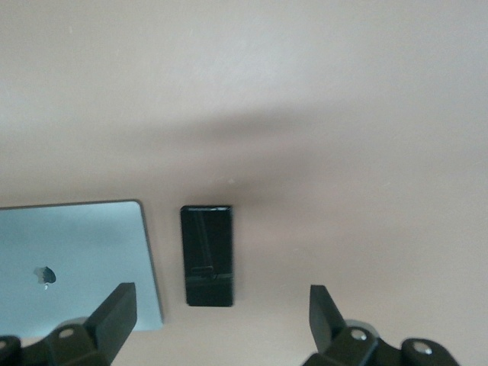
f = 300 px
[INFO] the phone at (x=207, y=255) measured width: 7.0 centimetres
